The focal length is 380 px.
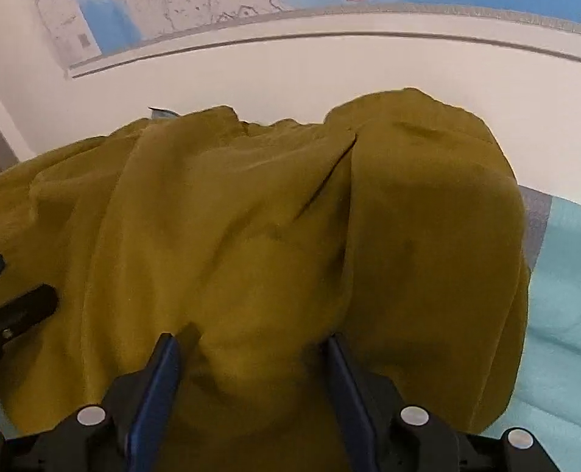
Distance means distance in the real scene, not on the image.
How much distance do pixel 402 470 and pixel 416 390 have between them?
4.5cm

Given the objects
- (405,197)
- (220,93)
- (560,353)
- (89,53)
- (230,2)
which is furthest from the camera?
(89,53)

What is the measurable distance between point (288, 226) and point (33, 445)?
0.11 metres

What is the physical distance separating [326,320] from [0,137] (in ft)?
4.45

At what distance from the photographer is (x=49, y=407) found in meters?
0.12

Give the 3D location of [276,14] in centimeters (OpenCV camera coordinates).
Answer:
(-0.6, -15.9, 23.8)

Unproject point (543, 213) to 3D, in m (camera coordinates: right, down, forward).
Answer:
(0.175, -0.018, 0.218)

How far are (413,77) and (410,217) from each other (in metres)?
0.14

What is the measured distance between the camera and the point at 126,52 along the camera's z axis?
36.7cm

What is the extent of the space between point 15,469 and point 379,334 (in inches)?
4.25

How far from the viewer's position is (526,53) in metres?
0.16

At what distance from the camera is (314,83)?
0.891ft

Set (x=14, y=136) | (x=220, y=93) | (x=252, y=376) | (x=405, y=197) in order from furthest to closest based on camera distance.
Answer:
(x=14, y=136) > (x=220, y=93) > (x=405, y=197) > (x=252, y=376)

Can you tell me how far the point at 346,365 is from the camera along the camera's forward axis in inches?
3.78

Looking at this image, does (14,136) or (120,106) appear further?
(14,136)

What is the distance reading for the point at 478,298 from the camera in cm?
11.0

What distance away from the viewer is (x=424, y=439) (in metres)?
0.07

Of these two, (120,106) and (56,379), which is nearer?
(56,379)

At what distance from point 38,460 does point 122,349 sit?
0.227ft

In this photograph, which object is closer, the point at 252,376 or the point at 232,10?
the point at 252,376

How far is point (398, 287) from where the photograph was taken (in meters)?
0.12

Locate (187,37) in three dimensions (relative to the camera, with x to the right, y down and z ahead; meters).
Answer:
(-0.088, -0.183, 0.301)

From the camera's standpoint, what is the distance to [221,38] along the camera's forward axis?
281 millimetres
